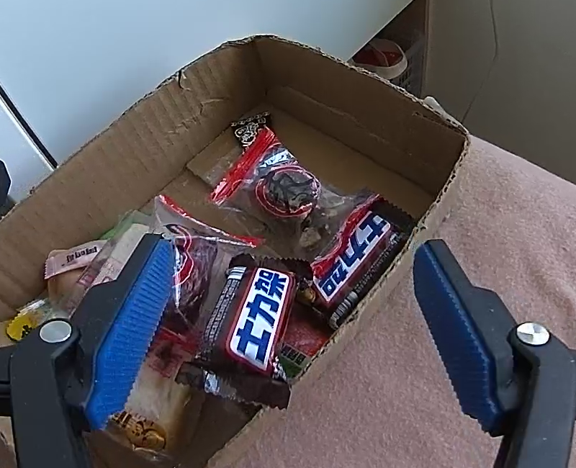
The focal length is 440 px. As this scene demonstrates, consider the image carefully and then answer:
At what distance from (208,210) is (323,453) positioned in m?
0.157

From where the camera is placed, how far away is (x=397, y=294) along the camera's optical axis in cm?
23.1

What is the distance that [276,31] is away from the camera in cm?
38.8

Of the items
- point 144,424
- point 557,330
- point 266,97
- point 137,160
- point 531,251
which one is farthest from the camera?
point 266,97

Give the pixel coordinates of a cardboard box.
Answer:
(446,173)

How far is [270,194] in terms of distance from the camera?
228 millimetres

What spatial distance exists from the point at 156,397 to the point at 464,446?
0.462 ft

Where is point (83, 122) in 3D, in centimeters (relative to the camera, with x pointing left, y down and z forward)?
(14.7, -7.4, 28.6)

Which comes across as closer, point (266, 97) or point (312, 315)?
point (312, 315)

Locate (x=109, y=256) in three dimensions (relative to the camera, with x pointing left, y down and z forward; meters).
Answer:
(0.092, 0.015, 0.218)

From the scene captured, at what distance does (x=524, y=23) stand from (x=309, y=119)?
1.534ft

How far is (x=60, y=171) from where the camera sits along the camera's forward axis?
0.227m

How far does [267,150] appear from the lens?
0.804 feet

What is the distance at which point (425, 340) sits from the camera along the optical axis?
215 millimetres

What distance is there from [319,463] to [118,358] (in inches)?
5.79

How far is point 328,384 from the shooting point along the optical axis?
0.697 feet

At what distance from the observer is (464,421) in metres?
0.190

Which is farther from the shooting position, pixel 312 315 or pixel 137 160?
pixel 137 160
